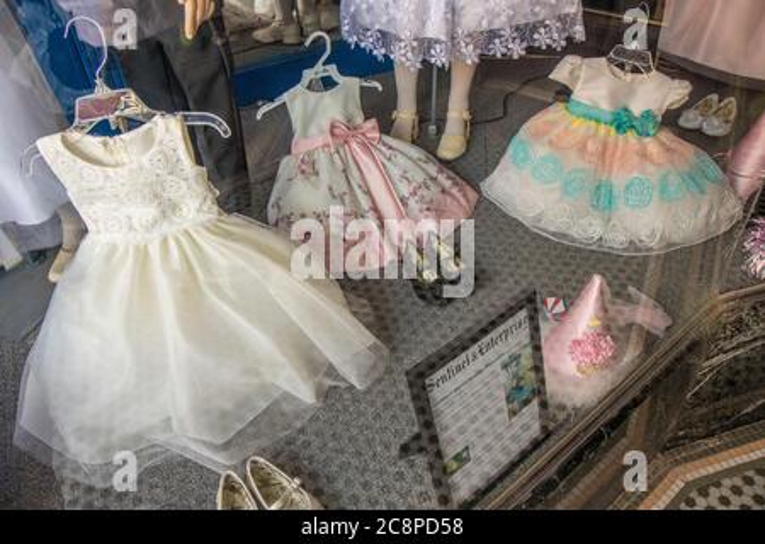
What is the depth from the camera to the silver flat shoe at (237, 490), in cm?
92.7
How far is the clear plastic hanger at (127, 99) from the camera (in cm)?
102.0
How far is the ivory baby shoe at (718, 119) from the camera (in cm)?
168.2
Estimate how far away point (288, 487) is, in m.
0.95
